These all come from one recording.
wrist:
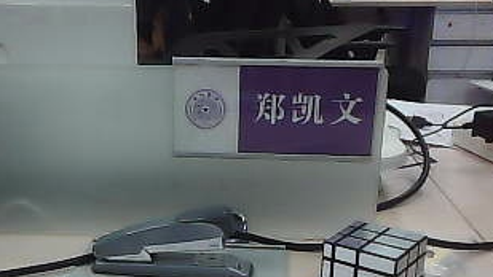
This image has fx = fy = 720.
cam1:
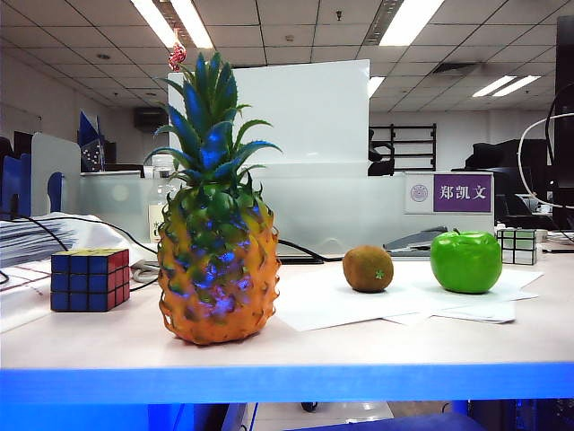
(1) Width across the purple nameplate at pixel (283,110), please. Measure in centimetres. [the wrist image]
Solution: Approx. 8.5 cm.
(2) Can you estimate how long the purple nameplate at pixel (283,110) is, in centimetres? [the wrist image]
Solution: Approx. 18.7 cm.
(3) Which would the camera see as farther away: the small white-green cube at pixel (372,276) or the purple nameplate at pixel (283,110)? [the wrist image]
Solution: The purple nameplate.
